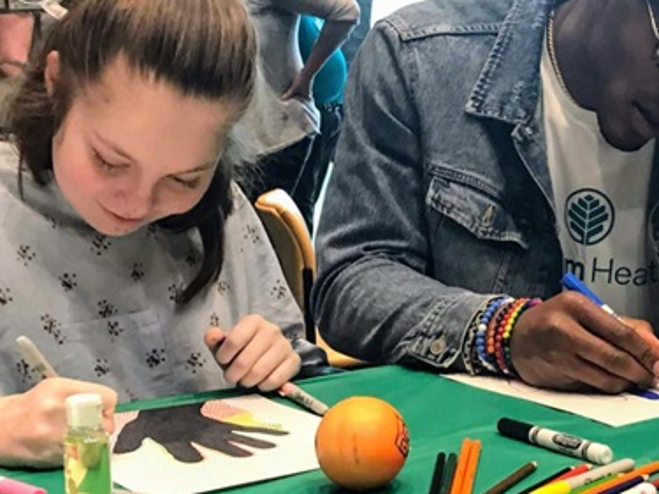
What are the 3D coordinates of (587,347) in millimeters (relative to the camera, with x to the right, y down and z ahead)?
(257, 101, 1198)

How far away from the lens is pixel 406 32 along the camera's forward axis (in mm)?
1551

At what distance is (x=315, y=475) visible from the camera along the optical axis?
1.01m

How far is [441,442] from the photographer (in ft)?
3.56

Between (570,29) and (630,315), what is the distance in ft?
1.26

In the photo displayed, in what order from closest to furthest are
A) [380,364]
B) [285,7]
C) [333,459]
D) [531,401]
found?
[333,459]
[531,401]
[380,364]
[285,7]

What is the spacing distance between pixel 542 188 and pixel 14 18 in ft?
5.64

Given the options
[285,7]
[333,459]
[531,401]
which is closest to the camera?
[333,459]

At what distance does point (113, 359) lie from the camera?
4.51 feet

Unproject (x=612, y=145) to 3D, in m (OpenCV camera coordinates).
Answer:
(0.36, -0.13, 1.54)

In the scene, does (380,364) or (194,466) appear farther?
(380,364)

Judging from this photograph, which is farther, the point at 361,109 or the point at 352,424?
the point at 361,109

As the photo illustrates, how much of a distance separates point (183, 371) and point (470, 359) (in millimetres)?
322

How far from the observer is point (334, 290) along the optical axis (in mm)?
1468

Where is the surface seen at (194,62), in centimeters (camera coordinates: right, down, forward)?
(-13, -18, 124)

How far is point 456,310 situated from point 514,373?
0.31 feet

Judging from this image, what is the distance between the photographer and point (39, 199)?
1.35 m

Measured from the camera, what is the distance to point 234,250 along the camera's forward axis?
1468 millimetres

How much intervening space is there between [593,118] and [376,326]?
413 mm

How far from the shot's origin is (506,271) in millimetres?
1497

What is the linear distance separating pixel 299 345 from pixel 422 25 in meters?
0.44

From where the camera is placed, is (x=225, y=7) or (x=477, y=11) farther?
(x=477, y=11)

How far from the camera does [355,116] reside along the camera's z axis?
1.54 m
